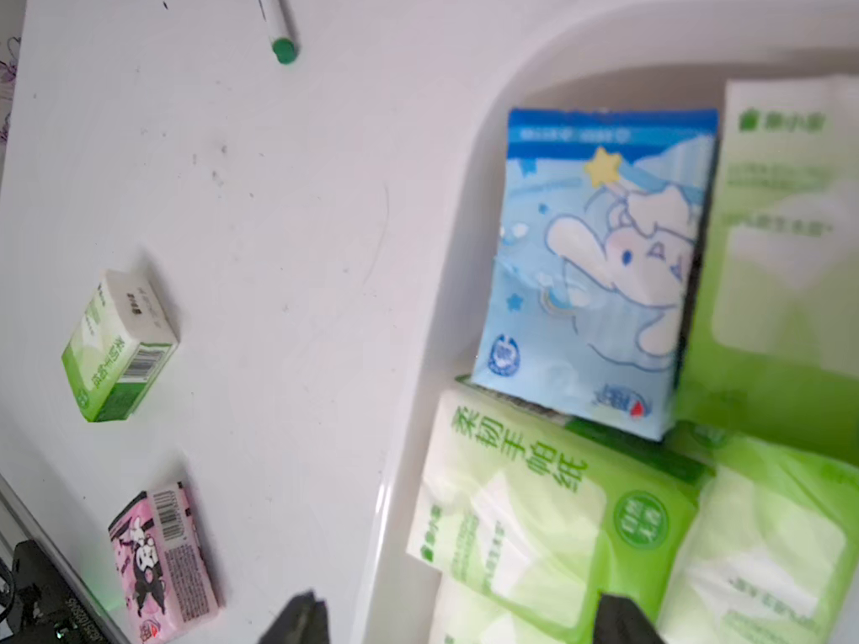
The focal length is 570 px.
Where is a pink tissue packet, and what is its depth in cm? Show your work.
Pixel: (166, 579)
Edge pixels: (121, 579), (202, 555)
Size in pixels = √((202 - 121)² + (579 - 555)²) = 84 px
Real size ≈ 4.6 cm
Depth = focal length × real size / size in pixels = 570 × 4.6 / 84 = 31.2 cm
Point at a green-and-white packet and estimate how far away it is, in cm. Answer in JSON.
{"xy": [766, 562], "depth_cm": 14.2}
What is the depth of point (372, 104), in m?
0.255
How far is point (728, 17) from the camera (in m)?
0.119
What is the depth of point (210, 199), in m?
0.318
